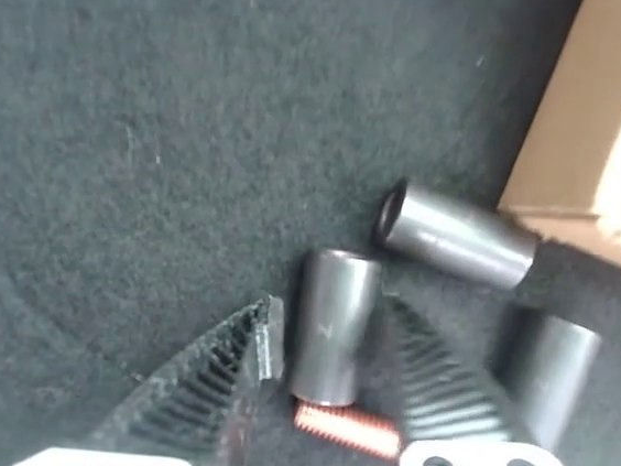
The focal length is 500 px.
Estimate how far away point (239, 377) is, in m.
0.101
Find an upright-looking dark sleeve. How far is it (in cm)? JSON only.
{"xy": [333, 329], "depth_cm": 12.4}
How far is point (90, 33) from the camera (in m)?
0.135
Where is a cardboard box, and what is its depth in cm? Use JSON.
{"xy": [609, 138], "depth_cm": 10.5}
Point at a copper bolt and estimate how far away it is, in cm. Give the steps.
Position in the image: (339, 429)
Endpoints: (342, 444), (355, 407)
Size in the image = sqrt((355 - 342)**2 + (444 - 407)**2) = 39 px
Real size ~ 1.0 cm
Distance from the camera = focal length * real size / size in the image = 500 * 1.0 / 39 = 12.8 cm
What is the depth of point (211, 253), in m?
0.140
